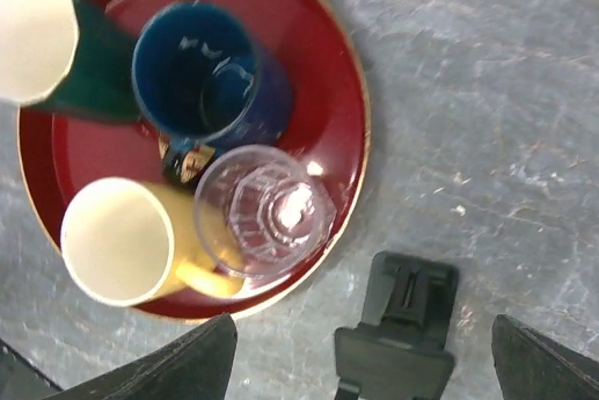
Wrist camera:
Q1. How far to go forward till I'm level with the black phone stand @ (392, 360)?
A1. ~4.4 centimeters

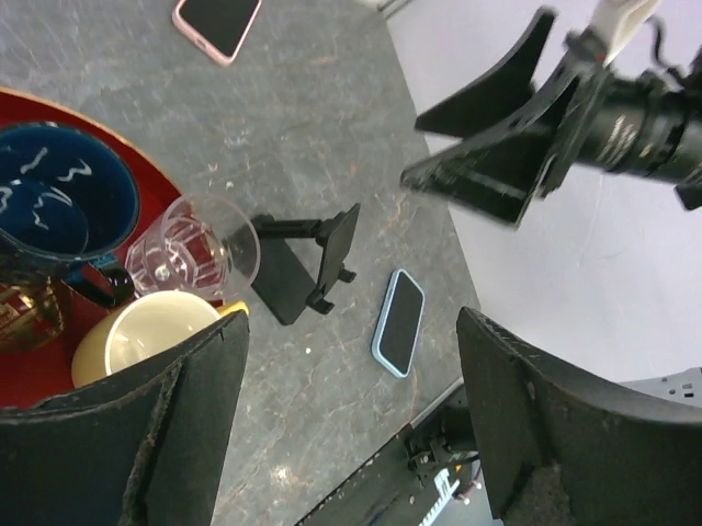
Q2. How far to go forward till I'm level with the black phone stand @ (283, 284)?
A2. ~20.8 centimeters

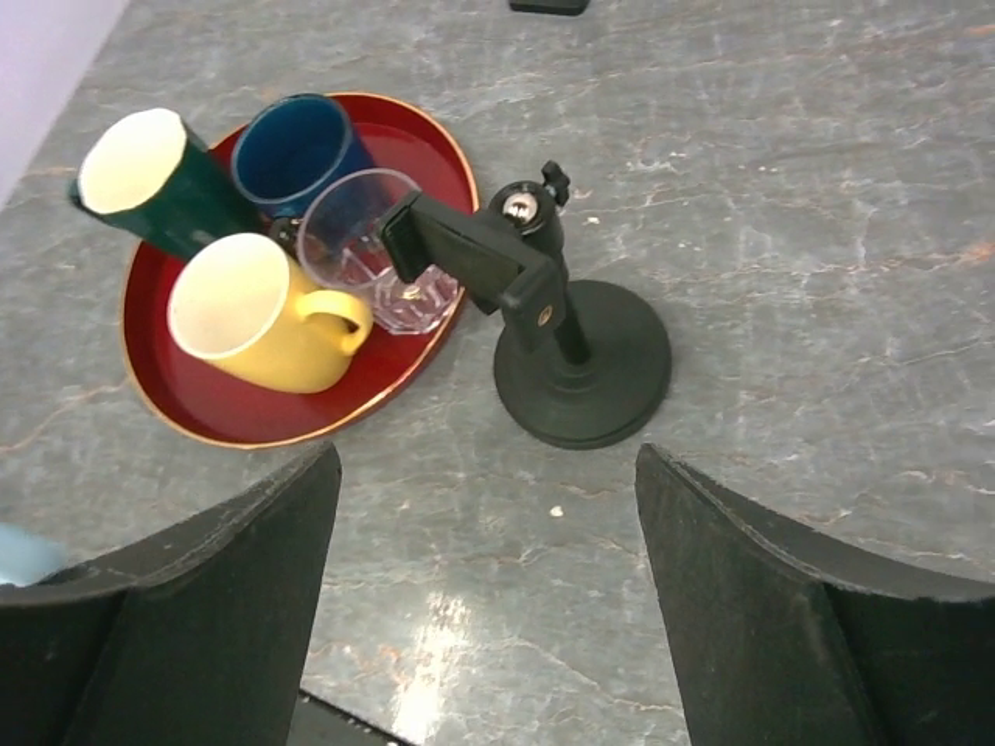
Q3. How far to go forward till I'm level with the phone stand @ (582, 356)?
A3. ~16.5 centimeters

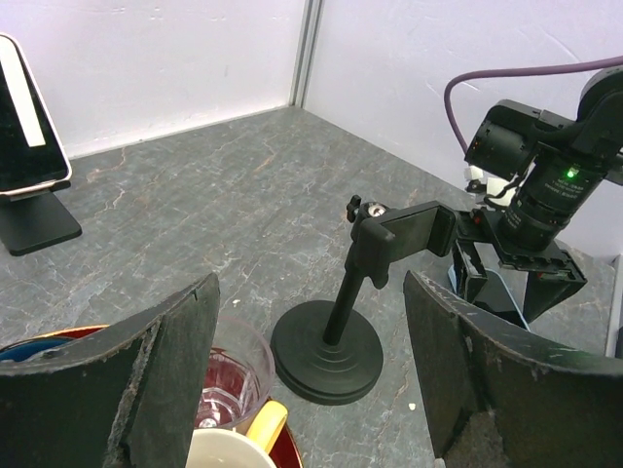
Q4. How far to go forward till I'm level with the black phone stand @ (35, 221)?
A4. ~20.4 centimeters

